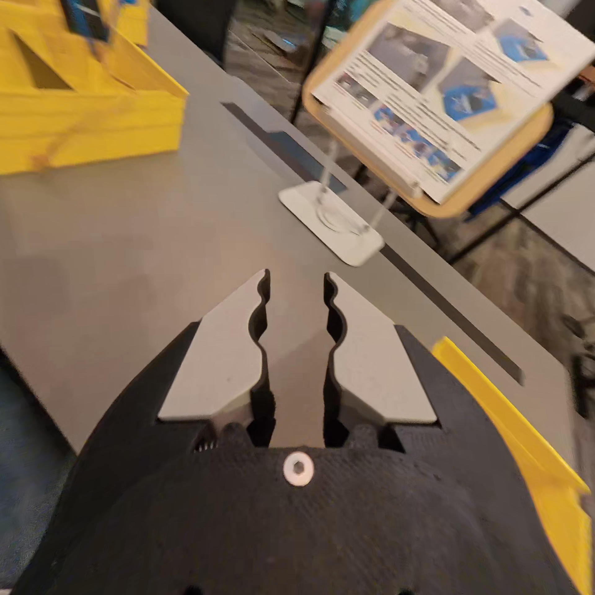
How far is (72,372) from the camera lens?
0.248 meters

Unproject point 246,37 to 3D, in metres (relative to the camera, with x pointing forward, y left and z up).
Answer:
(3.211, 0.656, 3.347)

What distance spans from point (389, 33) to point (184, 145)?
16.16 inches

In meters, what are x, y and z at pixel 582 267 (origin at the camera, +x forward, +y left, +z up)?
(3.521, -4.014, 0.422)

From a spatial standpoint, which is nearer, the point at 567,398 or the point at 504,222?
the point at 567,398

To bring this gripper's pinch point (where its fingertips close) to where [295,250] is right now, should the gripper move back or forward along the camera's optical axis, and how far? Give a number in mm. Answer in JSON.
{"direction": "forward", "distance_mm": 314}

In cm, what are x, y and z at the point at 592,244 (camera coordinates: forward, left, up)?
(333.7, -394.5, 70.6)

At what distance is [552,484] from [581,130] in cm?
444.8

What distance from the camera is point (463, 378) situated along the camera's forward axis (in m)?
0.334

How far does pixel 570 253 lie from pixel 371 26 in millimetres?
4851

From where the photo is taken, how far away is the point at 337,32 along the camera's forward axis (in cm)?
318.9

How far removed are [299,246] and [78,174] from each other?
0.356m

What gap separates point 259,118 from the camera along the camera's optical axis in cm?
68.8

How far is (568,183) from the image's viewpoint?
10.431ft

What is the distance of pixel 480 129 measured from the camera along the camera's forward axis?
38.3 cm

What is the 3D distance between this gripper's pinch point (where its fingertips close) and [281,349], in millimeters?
216

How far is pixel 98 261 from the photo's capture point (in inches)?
12.43

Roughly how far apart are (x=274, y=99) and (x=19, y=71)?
2707mm

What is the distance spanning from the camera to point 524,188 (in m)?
3.441

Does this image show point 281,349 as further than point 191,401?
Yes

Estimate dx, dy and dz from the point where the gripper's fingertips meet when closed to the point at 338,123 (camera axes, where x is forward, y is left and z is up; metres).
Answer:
(0.254, -0.066, 0.268)

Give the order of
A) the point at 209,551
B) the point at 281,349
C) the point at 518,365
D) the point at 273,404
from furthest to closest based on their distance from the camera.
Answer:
the point at 518,365
the point at 281,349
the point at 273,404
the point at 209,551

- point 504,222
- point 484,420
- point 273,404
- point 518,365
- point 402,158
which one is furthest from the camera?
point 504,222

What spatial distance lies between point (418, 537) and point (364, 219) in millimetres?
642

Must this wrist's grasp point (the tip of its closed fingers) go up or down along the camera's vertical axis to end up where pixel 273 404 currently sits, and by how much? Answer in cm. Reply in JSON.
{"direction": "down", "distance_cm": 14.4}

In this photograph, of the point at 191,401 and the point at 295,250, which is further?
the point at 295,250

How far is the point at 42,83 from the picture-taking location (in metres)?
0.397
